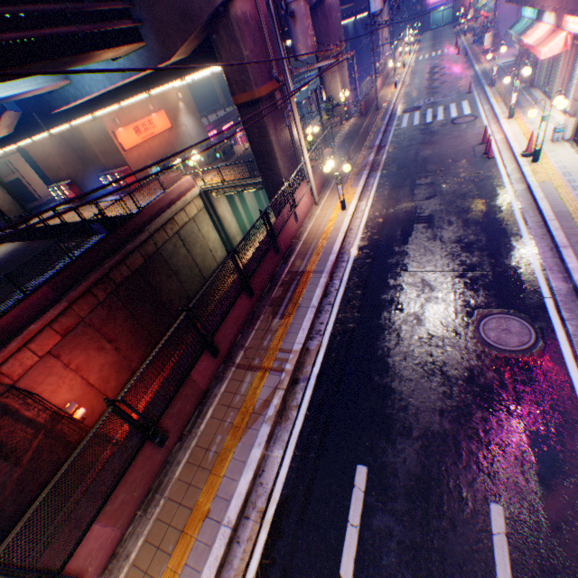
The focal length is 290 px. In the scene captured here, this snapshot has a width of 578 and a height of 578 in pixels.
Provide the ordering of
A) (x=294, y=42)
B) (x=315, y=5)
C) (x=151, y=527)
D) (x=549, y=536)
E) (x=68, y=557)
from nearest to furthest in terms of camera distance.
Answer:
(x=549, y=536) < (x=68, y=557) < (x=151, y=527) < (x=294, y=42) < (x=315, y=5)

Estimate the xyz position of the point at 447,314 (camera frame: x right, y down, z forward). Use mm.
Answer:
(4128, 670, 7527)

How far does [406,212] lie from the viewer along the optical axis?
11.7 m

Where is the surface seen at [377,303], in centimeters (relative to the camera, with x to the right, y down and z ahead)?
(259, 44, 850)

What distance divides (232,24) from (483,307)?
13205 millimetres

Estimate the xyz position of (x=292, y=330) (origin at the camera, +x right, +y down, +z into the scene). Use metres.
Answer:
(0.09, 1.19, 8.39)

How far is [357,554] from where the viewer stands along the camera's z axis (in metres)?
4.63

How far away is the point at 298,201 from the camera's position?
39.8 feet

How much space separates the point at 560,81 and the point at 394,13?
5441 centimetres

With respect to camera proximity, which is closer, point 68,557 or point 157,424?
point 68,557

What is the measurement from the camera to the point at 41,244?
22.3 meters

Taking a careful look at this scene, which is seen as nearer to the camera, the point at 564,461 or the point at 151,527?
the point at 564,461

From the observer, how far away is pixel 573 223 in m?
8.37

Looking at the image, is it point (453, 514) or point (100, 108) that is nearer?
point (453, 514)

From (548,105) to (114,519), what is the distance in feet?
78.6

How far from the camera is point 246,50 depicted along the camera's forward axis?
11.5 meters

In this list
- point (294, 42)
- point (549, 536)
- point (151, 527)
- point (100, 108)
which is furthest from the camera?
point (100, 108)

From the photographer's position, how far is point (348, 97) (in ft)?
81.8

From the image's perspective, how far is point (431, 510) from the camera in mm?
4773

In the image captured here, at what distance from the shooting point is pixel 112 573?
5.18 m

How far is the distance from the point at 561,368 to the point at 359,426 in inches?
166

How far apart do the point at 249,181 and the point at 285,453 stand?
17.7 m

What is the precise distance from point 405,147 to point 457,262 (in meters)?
11.2
